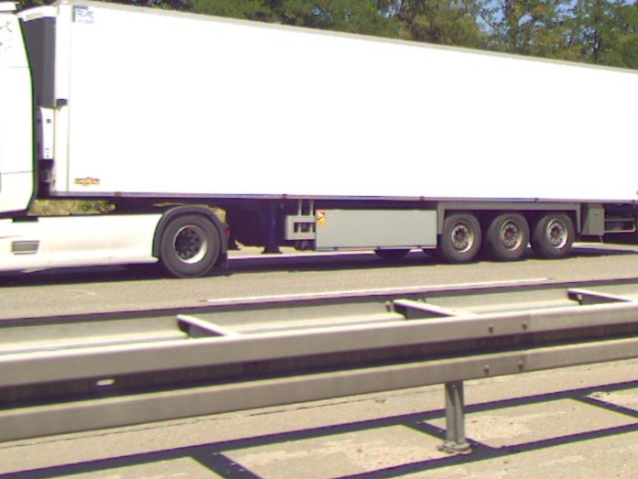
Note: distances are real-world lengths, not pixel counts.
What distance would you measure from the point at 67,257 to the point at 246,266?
3.17 metres

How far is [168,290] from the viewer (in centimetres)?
1188

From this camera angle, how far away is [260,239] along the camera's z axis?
51.1 feet

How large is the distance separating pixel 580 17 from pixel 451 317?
186 feet

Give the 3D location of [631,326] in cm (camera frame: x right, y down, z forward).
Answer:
(173, 46, 513)

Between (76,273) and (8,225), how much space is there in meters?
1.35

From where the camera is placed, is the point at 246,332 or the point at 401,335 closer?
the point at 246,332

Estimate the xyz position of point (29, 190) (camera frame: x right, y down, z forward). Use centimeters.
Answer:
(-429, -69, 1325)

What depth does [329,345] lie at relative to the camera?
12.9 feet

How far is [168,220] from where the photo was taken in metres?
14.4

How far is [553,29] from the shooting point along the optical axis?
51310 millimetres

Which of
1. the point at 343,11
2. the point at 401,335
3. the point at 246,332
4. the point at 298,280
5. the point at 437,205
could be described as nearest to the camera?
the point at 246,332

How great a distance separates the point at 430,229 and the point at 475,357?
1302cm

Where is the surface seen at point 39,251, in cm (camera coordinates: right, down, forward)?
(-414, 16, 1333)

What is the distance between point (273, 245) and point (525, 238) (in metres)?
6.09

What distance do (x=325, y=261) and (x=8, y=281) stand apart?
5.76 m

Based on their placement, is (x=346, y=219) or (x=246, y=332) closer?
(x=246, y=332)

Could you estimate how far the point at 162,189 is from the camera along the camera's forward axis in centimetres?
1425

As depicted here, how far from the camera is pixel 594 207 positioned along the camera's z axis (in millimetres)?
19885

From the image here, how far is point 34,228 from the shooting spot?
13279 mm

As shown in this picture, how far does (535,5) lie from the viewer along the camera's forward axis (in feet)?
169

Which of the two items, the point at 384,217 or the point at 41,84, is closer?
the point at 41,84

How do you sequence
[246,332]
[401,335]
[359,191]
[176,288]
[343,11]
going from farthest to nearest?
[343,11] > [359,191] > [176,288] > [401,335] > [246,332]
